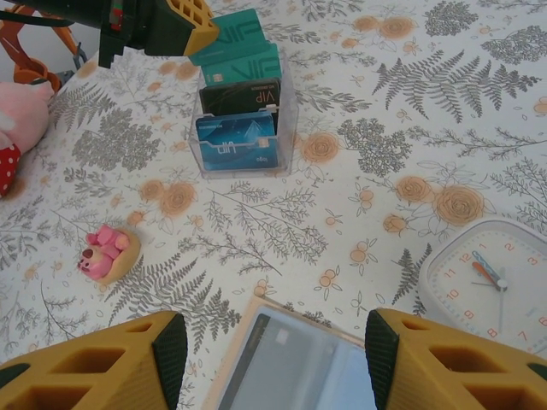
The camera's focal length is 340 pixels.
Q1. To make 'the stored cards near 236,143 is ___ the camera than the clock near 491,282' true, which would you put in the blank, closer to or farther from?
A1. farther from

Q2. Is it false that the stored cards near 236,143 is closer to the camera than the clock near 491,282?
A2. yes

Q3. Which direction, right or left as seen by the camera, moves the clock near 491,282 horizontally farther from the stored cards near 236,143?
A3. right

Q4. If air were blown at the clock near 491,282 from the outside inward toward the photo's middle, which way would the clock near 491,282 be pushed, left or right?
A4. left

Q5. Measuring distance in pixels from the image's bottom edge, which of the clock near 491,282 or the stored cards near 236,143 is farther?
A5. the stored cards

